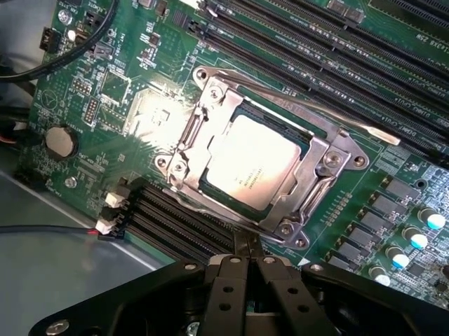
Between the motherboard seen at 76,91 and the thin metal lever seen at 380,134, the object deeper in the scene is the motherboard.
Measured from the camera, the coin battery seen at 61,139 is 7 inches away.
The distance between the camera and the cpu seen at 252,164 comes out to 6 inches.
By my estimate, the spot at pixel 335,252 is 6 inches from the camera.
The spot at pixel 22,141 lies at roughly 7 inches from the camera.
